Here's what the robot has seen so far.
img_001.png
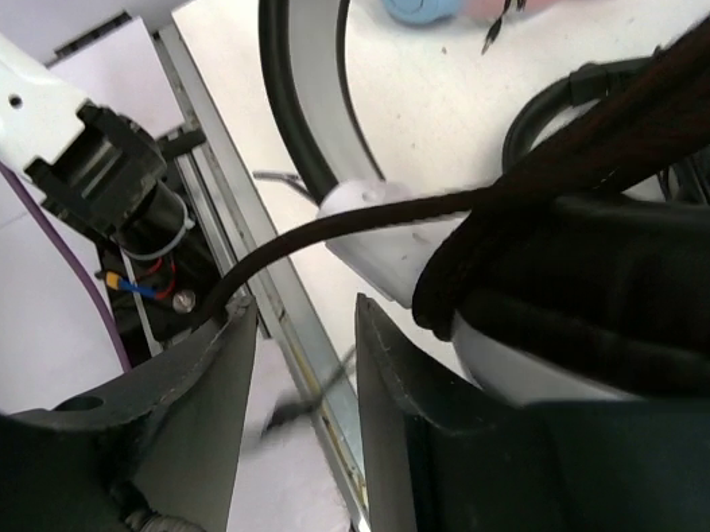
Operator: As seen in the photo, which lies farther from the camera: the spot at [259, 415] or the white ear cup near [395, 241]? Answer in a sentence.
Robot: When the spot at [259, 415] and the white ear cup near [395, 241] are compared by camera distance, the farther is the spot at [259, 415].
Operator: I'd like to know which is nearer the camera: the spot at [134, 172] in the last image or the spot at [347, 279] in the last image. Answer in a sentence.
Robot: Out of the spot at [134, 172] in the last image and the spot at [347, 279] in the last image, closest to the camera is the spot at [134, 172] in the last image.
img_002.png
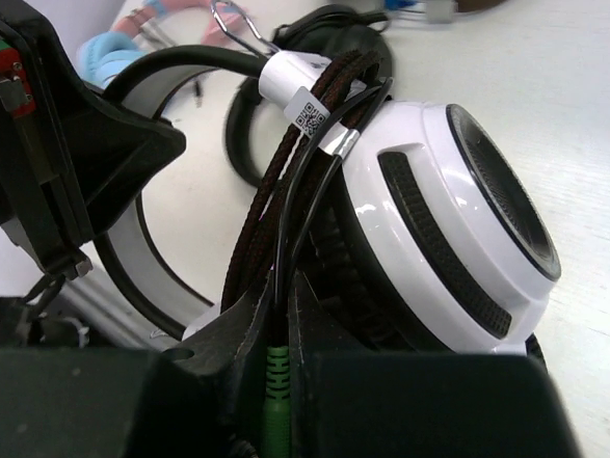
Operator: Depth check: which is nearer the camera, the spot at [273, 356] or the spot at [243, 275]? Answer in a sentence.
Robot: Of the spot at [273, 356] and the spot at [243, 275], the camera is closer to the spot at [273, 356].
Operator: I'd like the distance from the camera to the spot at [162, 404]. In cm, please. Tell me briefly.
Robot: The depth of the spot at [162, 404] is 4.2 centimetres.
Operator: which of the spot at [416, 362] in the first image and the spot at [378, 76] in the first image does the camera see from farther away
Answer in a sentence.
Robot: Comparing the spot at [416, 362] in the first image with the spot at [378, 76] in the first image, the object at greater depth is the spot at [378, 76] in the first image.
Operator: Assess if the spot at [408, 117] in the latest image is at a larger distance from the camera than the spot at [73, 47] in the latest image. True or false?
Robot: False
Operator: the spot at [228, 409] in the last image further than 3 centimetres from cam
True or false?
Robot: True
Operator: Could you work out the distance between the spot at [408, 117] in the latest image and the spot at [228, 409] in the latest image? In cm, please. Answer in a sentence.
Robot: The segment joining the spot at [408, 117] in the latest image and the spot at [228, 409] in the latest image has a length of 10.1 centimetres.
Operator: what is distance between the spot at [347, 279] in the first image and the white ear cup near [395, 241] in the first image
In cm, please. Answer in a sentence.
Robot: The spot at [347, 279] in the first image and the white ear cup near [395, 241] in the first image are 28.9 centimetres apart.
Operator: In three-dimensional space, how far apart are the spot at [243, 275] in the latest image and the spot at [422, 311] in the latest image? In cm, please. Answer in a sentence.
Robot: Between the spot at [243, 275] in the latest image and the spot at [422, 311] in the latest image, the distance is 5.9 centimetres.
